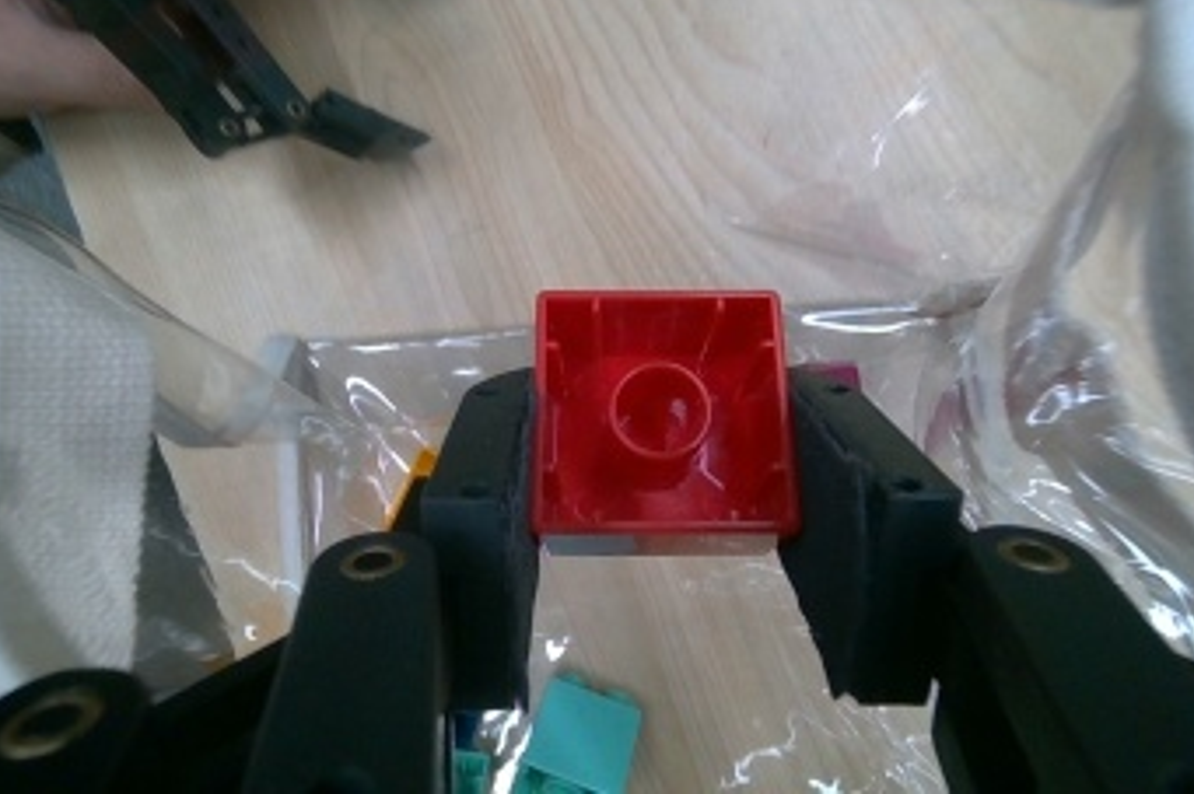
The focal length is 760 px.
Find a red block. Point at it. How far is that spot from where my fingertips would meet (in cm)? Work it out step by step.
Where the fingertips would meet: pixel (650, 418), depth ~ 11.2 cm
Red block: pixel (660, 480), depth ~ 9.5 cm
Ahead = object depth - fingertip depth = 9.5 - 11.2 = -1.7 cm
Right of the fingertips ~ 0.0 cm
Down from the fingertips ~ 0.7 cm
Total distance = sqrt(ahead**2 + right**2 + down**2) = sqrt((-1.7)**2 + 0.0**2 + 0.7**2) = 1.8 cm
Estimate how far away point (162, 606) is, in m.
0.262
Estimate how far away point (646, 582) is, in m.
0.260
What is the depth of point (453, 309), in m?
0.276
